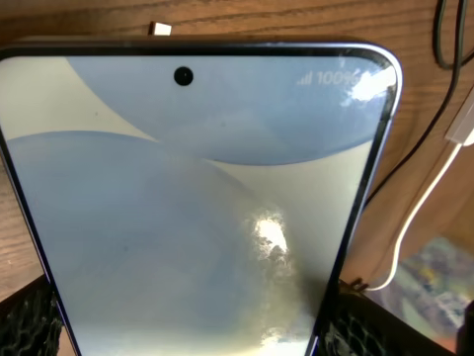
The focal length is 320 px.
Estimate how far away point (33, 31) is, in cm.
11.4
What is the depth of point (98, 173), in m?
0.07
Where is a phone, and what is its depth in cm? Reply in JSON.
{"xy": [191, 146], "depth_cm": 6.4}
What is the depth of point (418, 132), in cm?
36.1
